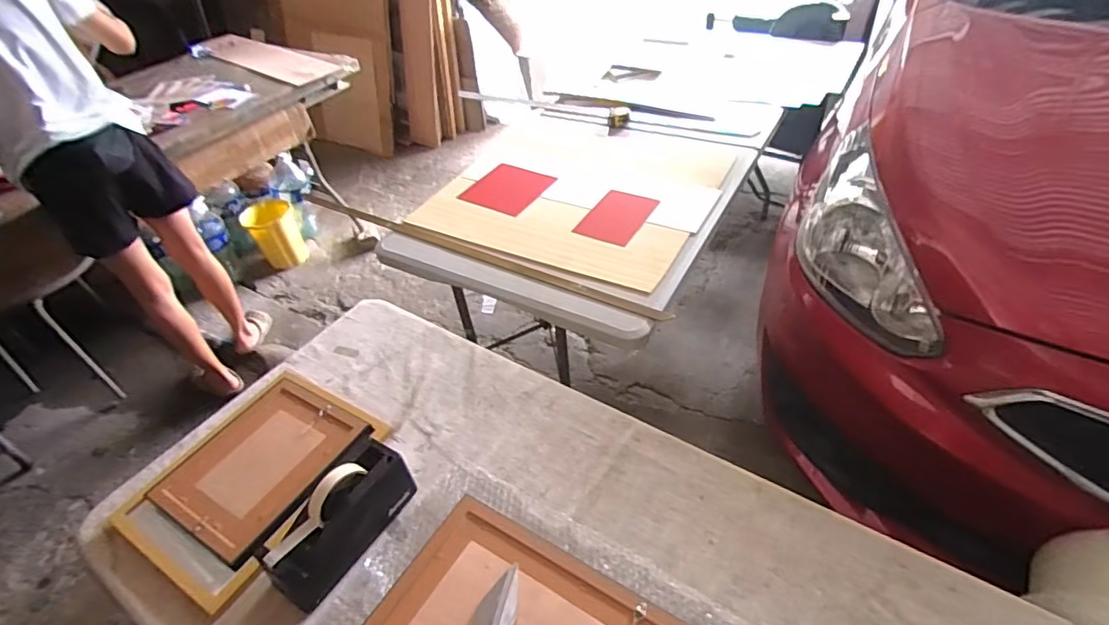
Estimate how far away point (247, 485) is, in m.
0.84
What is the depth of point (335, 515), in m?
0.70
